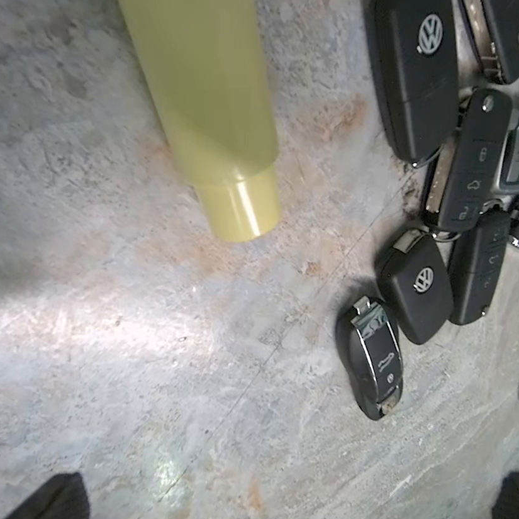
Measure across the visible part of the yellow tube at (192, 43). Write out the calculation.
Physical size ≈ 3.0 cm
Opposite edges: (140, 61), (256, 21)
Size in pixels = √((256 − 140)² + (61 − 21)²) = 123 px
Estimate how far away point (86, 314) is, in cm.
13.7
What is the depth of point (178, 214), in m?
0.142
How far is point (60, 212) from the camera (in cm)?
12.2
